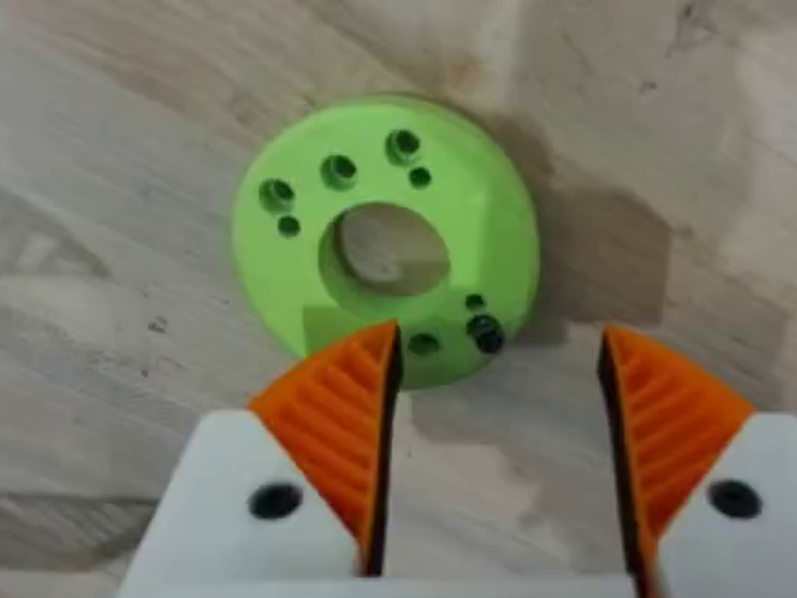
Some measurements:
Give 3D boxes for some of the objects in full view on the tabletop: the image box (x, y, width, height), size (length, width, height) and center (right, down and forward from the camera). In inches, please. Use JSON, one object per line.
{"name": "green plastic ring", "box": [233, 96, 307, 293], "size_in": [3.3, 3.1, 0.8], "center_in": [0.0, -0.7, 7.9]}

